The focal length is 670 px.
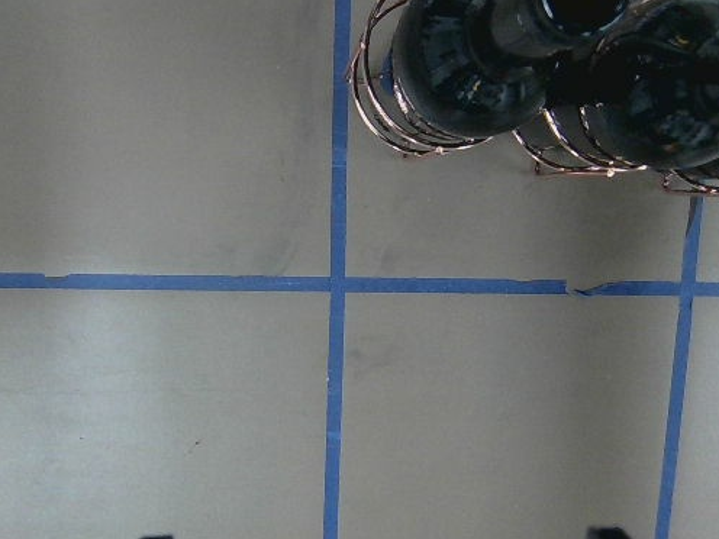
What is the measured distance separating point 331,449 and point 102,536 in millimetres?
168

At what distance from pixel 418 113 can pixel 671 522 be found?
37.0 centimetres

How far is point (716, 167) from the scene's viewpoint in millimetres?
363

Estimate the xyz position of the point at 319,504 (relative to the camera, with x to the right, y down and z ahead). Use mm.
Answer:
(-27, 163, 456)

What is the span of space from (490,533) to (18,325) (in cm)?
35.1

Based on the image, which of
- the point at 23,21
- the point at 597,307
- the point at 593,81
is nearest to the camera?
the point at 593,81

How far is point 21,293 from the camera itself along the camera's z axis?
42.3cm

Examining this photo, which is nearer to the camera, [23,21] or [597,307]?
[23,21]

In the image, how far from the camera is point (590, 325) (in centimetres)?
45.8

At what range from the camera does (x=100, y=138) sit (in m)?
0.417

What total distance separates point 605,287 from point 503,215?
86 mm

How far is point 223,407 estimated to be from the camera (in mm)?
443

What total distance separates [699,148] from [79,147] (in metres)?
0.344

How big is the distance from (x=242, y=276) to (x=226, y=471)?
0.442ft

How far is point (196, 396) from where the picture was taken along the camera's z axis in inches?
17.33

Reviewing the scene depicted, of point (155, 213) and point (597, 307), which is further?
point (597, 307)

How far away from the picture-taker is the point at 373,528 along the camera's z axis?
0.461 metres

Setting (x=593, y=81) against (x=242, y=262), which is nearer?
(x=593, y=81)

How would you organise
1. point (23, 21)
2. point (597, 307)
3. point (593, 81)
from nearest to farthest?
1. point (593, 81)
2. point (23, 21)
3. point (597, 307)

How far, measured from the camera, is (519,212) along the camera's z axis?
44.5cm

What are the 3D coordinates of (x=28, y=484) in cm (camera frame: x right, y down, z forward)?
(-22.3, 14.5, 43.7)

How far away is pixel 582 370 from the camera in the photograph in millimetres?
461

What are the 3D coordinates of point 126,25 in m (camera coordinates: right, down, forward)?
(-0.143, -0.150, 0.411)
